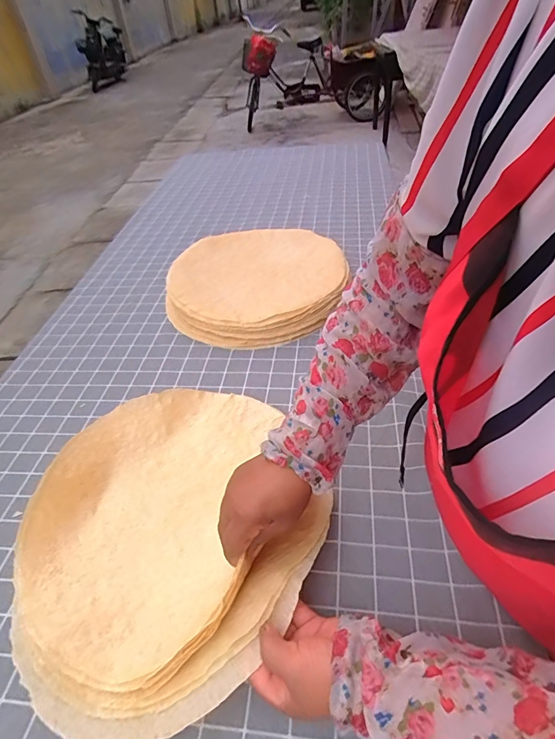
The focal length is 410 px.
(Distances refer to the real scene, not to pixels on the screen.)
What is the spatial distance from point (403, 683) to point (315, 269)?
0.69 m

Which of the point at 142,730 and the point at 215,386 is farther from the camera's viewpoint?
the point at 215,386

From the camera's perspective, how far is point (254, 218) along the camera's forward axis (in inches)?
45.03

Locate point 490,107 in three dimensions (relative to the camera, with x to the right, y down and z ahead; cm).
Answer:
(12.4, -15.3, 23.4)

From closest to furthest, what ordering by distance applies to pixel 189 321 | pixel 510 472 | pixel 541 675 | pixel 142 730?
pixel 510 472 < pixel 541 675 < pixel 142 730 < pixel 189 321

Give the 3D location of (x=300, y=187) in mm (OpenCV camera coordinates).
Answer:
(72, -578, 1293)

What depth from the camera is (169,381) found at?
0.71m

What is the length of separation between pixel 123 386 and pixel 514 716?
0.64m

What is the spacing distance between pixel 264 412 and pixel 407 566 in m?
0.27

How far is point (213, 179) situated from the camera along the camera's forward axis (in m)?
1.40

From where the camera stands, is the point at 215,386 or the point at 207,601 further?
the point at 215,386

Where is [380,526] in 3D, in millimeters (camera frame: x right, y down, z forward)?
(123, 187, 496)

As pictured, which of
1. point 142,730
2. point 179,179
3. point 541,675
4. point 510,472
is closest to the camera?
point 510,472

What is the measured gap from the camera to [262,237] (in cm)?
97.9

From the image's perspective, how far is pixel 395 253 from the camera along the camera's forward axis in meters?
0.36

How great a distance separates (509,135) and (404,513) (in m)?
0.42

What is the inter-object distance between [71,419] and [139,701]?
1.358 feet

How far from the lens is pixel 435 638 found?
342 mm

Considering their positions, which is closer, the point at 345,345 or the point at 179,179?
the point at 345,345

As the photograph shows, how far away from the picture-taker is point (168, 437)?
0.60 metres

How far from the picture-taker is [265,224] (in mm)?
1104

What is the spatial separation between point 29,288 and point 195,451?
2380mm

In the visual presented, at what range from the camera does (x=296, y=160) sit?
1.47m
